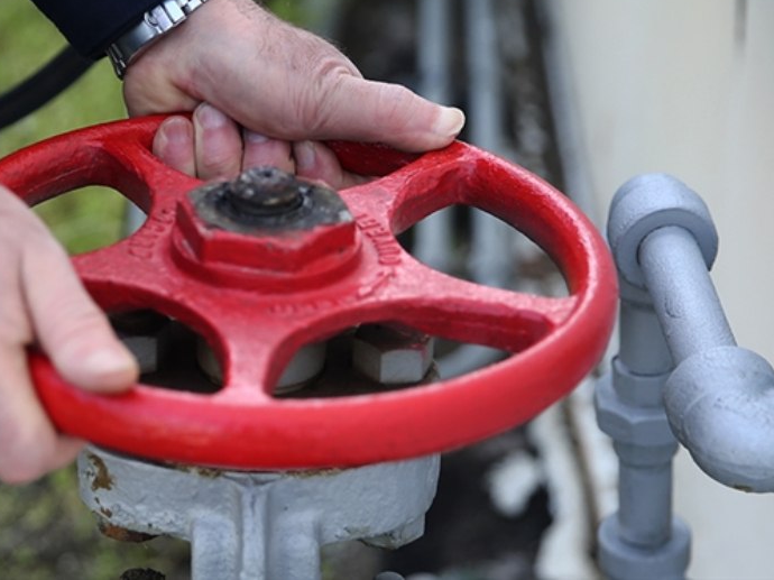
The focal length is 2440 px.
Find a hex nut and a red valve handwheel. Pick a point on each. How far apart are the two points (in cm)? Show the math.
Hex nut: pixel (392, 353), depth ≈ 98.0 cm
Red valve handwheel: pixel (321, 305), depth ≈ 92.9 cm
Difference in the image plane ≈ 3.9 cm
Depth difference = 98.0 − 92.9 = 5.1 cm
Straight-line distance = √(difference in the image plane² + depth difference²) = √(3.9² + 5.1²) = 6.4 cm
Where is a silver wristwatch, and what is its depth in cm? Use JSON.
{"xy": [168, 16], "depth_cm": 109.9}
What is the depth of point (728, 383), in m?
0.962
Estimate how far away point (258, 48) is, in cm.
108.6
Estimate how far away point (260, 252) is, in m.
0.930
